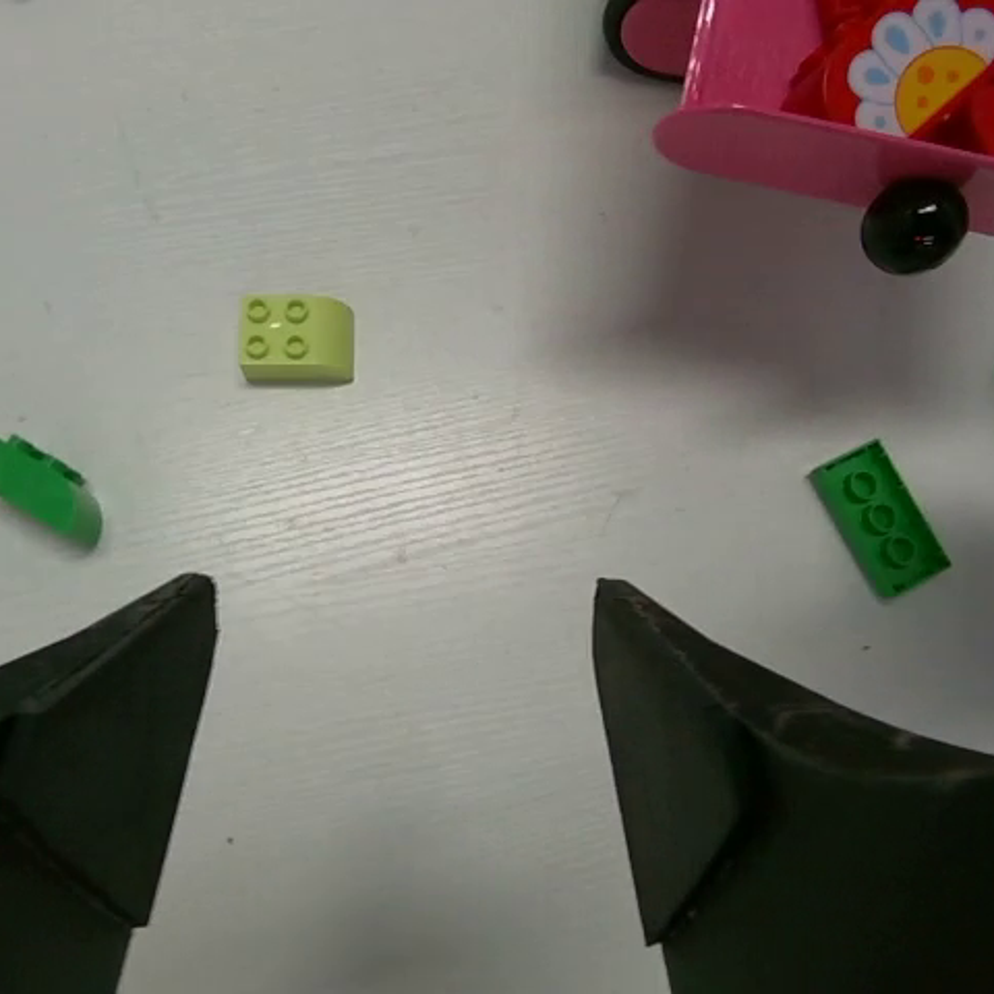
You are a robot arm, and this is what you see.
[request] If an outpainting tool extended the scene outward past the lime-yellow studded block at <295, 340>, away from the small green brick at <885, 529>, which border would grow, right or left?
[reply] left
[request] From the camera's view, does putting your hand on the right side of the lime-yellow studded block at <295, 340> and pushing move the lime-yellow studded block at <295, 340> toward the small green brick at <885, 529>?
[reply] no
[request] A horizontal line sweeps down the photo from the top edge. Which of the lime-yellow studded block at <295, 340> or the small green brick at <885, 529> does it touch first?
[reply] the lime-yellow studded block
